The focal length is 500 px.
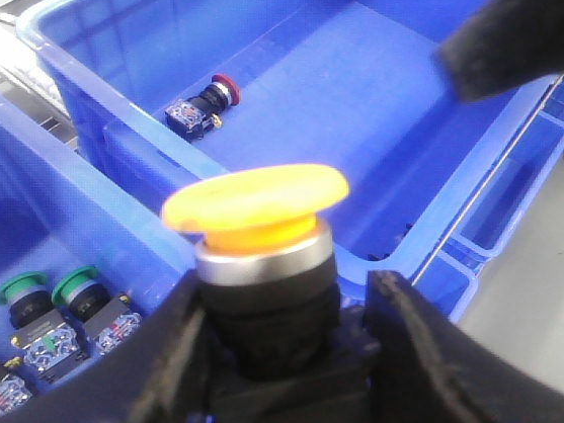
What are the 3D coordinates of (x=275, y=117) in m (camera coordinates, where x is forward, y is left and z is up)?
(0.537, 0.007, 0.102)

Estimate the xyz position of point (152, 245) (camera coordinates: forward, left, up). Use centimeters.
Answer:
(26.5, 6.9, -1.8)

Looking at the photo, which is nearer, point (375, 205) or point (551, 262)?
point (375, 205)

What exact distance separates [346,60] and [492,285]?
89.1cm

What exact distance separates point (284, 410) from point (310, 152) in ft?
1.442

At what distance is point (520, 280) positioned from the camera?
1268 mm

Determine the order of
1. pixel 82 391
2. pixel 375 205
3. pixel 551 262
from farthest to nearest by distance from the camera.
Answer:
pixel 551 262
pixel 375 205
pixel 82 391

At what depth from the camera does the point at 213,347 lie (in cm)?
9.4

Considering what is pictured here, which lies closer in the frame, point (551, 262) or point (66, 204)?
point (66, 204)

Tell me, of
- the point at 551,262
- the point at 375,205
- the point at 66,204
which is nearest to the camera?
the point at 66,204

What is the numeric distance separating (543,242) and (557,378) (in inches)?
14.35

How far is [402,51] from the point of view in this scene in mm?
604

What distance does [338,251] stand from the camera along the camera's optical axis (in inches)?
10.54

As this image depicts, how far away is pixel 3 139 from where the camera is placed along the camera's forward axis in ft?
1.059

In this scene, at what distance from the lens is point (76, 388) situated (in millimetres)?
64

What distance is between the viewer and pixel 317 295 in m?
0.087

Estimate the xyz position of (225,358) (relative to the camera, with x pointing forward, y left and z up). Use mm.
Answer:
(93, 10, -27)

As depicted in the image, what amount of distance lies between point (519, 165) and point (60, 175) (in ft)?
3.815

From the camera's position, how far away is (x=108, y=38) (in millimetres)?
417

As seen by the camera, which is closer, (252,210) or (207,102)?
(252,210)

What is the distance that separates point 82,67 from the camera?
33.3 centimetres

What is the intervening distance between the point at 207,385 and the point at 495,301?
4.223 feet

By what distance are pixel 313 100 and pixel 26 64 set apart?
0.343 meters
